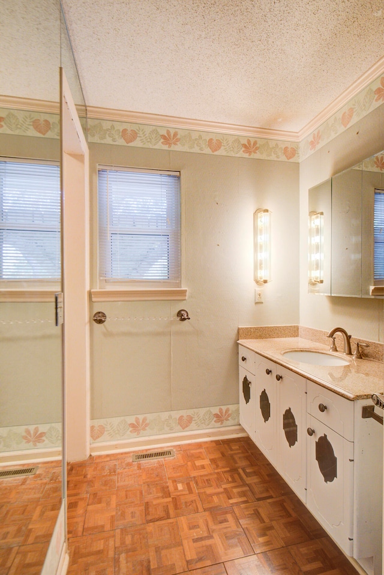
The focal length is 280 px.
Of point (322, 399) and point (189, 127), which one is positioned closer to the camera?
point (322, 399)

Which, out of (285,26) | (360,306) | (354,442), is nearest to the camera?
(354,442)

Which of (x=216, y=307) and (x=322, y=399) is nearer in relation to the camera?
(x=322, y=399)

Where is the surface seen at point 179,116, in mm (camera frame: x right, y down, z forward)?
(-97, -1349, 2227)

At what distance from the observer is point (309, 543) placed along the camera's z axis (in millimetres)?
1411

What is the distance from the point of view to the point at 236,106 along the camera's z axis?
2098 millimetres

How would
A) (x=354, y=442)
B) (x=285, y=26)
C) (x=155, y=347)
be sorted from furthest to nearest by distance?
(x=155, y=347) > (x=285, y=26) > (x=354, y=442)

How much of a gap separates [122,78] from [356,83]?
1.51m

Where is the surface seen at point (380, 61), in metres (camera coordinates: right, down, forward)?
(1.10, -1.32, 1.65)

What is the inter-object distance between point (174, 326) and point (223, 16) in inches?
74.9

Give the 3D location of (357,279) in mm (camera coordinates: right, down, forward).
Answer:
(1053, -48, 1795)

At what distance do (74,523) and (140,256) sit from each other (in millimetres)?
1690

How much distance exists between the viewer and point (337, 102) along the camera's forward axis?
2.01m

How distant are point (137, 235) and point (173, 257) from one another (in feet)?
1.09

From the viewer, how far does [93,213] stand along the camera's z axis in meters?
2.15

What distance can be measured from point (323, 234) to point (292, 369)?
112cm

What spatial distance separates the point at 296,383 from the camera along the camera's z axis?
5.20ft

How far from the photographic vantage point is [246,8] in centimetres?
136

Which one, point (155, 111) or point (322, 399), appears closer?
point (322, 399)

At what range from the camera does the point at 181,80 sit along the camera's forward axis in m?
1.83

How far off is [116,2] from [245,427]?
9.00 feet

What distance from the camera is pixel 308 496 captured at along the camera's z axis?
1.46m

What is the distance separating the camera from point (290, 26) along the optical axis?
1.44 m
